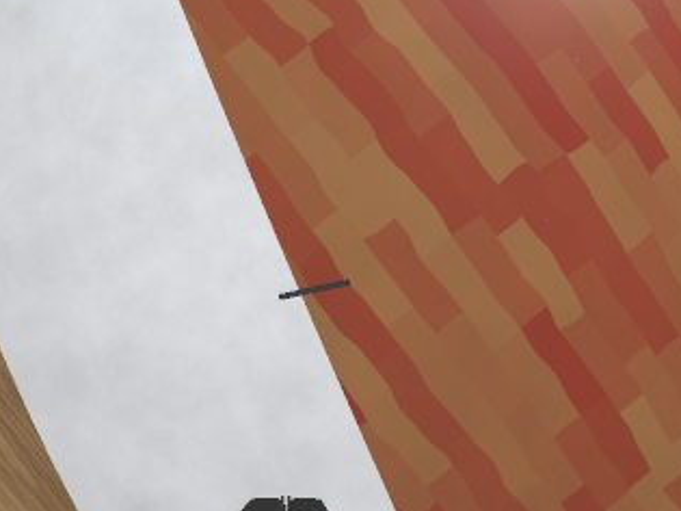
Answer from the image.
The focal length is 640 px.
Relative to the camera, is the point at (9, 429) nearer than the point at (599, 115)? Return a boolean. -> false
depth from camera for the point at (236, 46)
A rough figure will do. -> Its depth is about 17 inches.
What depth does the camera see the point at (262, 50) at? A rough figure will do. -> About 17 inches from the camera.
Distance from the point at (353, 163) to the point at (599, 115)? A rough figure will do. -> Best guess: 7 inches.
Camera distance of the point at (353, 163)? A rough figure will do. -> Roughly 17 inches from the viewpoint.
